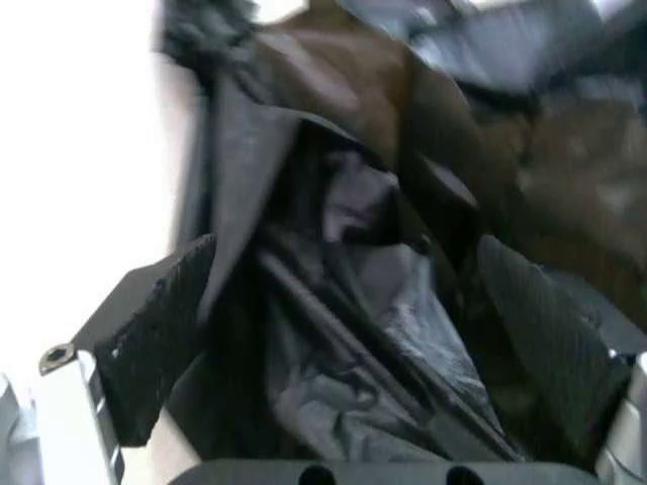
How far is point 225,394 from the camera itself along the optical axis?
20.6cm

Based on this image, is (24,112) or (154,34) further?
(154,34)

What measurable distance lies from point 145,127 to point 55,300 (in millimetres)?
103

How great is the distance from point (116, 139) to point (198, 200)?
0.222 feet

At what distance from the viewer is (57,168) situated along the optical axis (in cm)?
20.3

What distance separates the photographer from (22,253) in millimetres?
189

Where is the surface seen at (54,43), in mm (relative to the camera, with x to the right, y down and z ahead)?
(-171, -97, 209)

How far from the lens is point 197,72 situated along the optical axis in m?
0.252

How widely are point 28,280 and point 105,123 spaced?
3.43 inches

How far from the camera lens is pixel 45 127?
202 mm

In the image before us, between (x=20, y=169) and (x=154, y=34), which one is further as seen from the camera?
(x=154, y=34)

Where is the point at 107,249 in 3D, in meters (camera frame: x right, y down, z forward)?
(-0.141, 0.002, 0.215)

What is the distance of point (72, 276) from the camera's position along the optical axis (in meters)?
0.202

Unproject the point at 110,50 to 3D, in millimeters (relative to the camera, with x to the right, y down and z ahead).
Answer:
(-148, -103, 229)

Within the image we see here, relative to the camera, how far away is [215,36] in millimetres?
239

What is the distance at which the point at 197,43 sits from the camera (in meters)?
0.241

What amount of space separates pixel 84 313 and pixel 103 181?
66mm

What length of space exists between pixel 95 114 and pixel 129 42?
5.0 cm

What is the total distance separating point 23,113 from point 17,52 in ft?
0.094

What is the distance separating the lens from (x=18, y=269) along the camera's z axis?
0.615 feet
